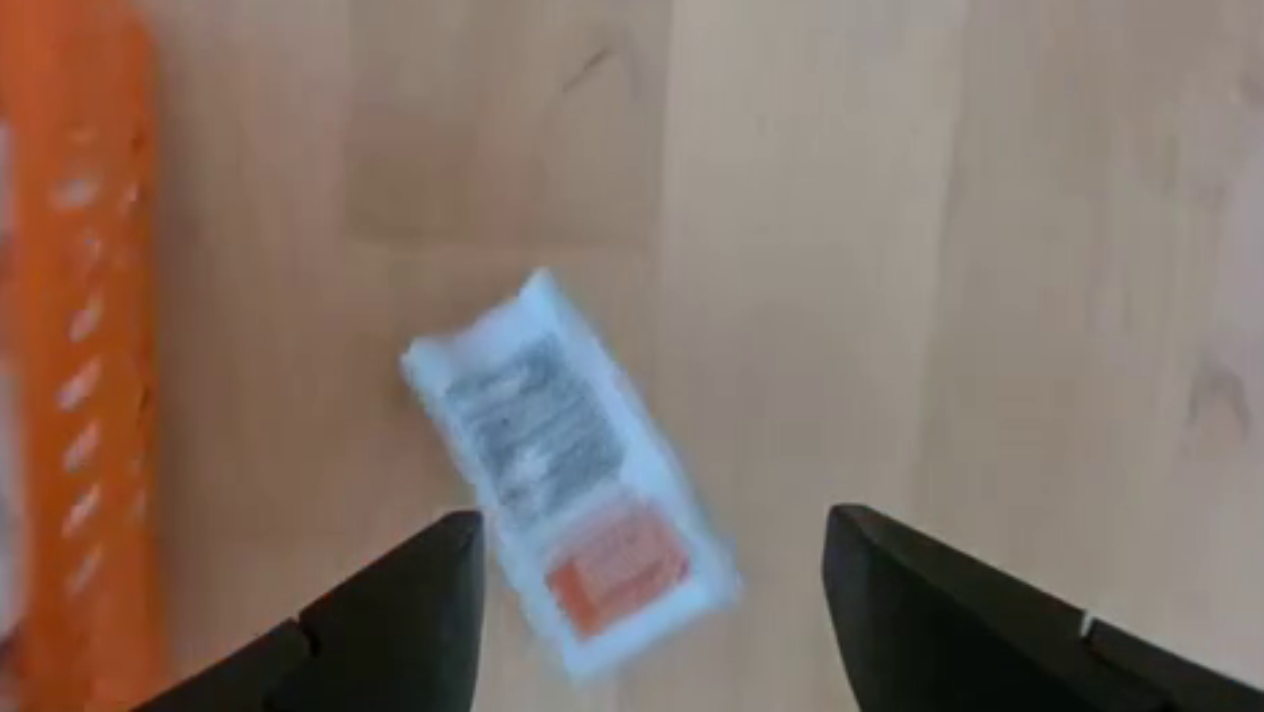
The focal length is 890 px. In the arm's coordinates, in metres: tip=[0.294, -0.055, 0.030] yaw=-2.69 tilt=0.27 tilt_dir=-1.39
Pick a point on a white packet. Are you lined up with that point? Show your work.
White packet: at (569, 476)
Where the gripper would land: (618, 489)
Error right in the image ≈ -0.008 m
Error up in the image ≈ 0.002 m
Image right, in the arm's axes = (cos(yaw), sin(yaw)) = (cos(-2.69), sin(-2.69)) = (-0.900, -0.436)
Image up, in the arm's axes = (-sin(yaw), cos(yaw)) = (0.436, -0.900)
Move = error right × image right + error up × image up = -0.008 × (-0.900, -0.436) + 0.002 × (0.436, -0.900) = (0.008, 0.002) m
Goal = tip + move = (0.294, -0.055) + (0.008, 0.002) = (0.302, -0.053) m
Length of the move = √(0.008² + 0.002²) = 0.008 m
Lined up (within 0.02 m)? 0.008 < 0.02, so yes
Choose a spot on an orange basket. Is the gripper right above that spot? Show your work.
Orange basket: at (61, 224)
Where the gripper would land: (618, 489)
Error right in the image ≈ -0.060 m
Error up in the image ≈ 0.037 m
Image right, in the arm's axes = (cos(yaw), sin(yaw)) = (cos(-2.69), sin(-2.69)) = (-0.900, -0.436)
Image up, in the arm's axes = (-sin(yaw), cos(yaw)) = (0.436, -0.900)
Move = error right × image right + error up × image up = -0.060 × (-0.900, -0.436) + 0.037 × (0.436, -0.900) = (0.070, -0.007) m
Goal = tip + move = (0.294, -0.055) + (0.070, -0.007) = (0.364, -0.062) m
Length of the move = √(0.070² + (-0.007)²) = 0.070 m
Lined up (within 0.02 m)? 0.070 ≥ 0.02, so no
